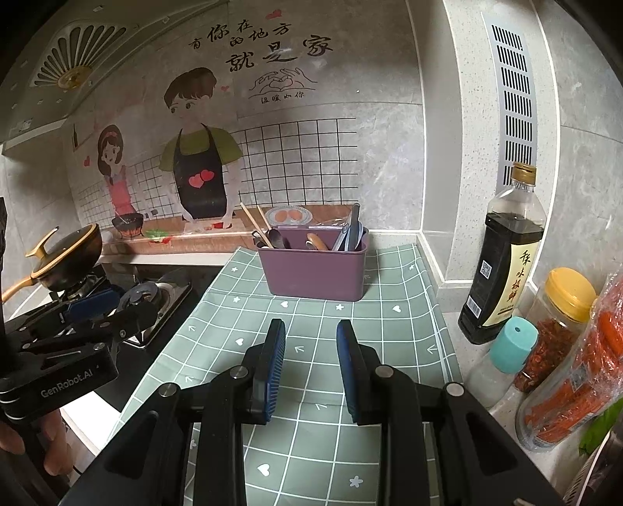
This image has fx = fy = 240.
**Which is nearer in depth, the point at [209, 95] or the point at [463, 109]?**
Of the point at [209, 95] and the point at [463, 109], the camera is closer to the point at [463, 109].

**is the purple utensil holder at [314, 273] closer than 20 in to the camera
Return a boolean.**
true

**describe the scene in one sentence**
A kitchen counter with a green checked mat, a purple box of utensils, a pan on a gas stove at left, and a tall dark sauce bottle and jars at right, with black gripper jaws in the foreground.

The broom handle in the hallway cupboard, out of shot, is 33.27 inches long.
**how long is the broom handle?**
The broom handle is 33.27 inches long.

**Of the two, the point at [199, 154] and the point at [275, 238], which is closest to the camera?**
In the depth comparison of the point at [199, 154] and the point at [275, 238], the closer one is the point at [275, 238].

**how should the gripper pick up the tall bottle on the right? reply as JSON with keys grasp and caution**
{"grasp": "close the jaws around the body below the neck and keep it upright", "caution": "don't knock over the jars next to it"}

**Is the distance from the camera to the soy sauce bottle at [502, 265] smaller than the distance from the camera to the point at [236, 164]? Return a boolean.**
true

